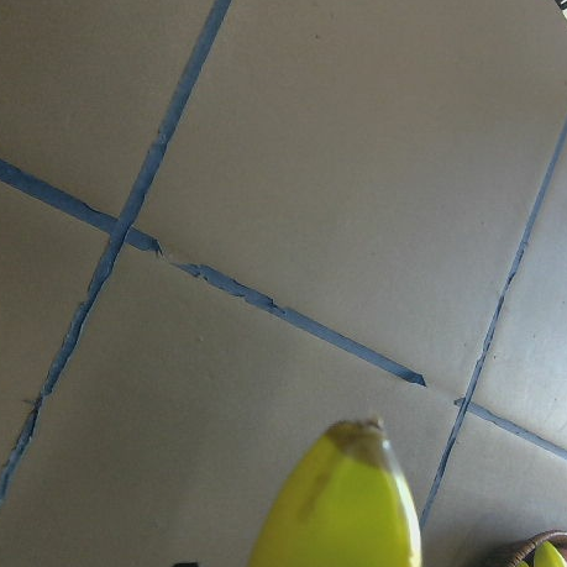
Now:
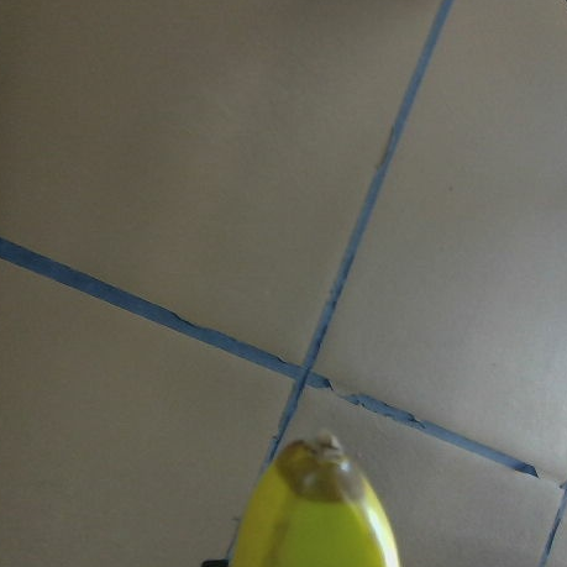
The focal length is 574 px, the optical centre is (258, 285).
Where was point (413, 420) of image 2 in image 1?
[272, 305]
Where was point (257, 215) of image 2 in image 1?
[48, 14]
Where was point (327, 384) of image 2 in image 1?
[156, 247]
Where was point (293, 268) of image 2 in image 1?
[103, 93]
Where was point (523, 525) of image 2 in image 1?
[411, 442]
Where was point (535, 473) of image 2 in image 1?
[424, 384]
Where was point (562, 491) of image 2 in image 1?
[457, 408]
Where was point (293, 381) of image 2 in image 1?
[107, 235]
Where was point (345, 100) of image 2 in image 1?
out of view
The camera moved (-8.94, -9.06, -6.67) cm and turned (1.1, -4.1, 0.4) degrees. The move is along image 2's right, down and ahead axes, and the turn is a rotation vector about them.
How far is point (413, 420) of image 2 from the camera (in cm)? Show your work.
Same point in image 1: (272, 305)
Lens distortion: small
With the camera's turn undone = (272, 305) rotated by (-1.1, 4.1, -0.4) degrees = (313, 316)
Parallax in y = 316 − 420 = -104 px
Pixels from centre = 316 − 285 = 31 px
Depth = (focal length × move down − pixels from centre × move ahead) ÷ parallax = (574 × (-9.06) − 31 × (-6.67)) ÷ (-104) = (-5200.44 − (-206.77)) ÷ (-104) = -4993.67 ÷ (-104) = 48.0 cm
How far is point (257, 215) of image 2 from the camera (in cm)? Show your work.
Same point in image 1: (48, 14)
Lens distortion: small
With the camera's turn undone = (48, 14) rotated by (-1.1, 4.1, -0.4) degrees = (93, 35)
Parallax in y = 35 − 215 = -180 px
Pixels from centre = 35 − 285 = -250 px
Depth = (focal length × move down − pixels from centre × move ahead) ÷ parallax = (574 × (-9.06) − (-250) × (-6.67)) ÷ (-180) = (-5200.44 − 1667.5) ÷ (-180) = -6867.94 ÷ (-180) = 38.2 cm
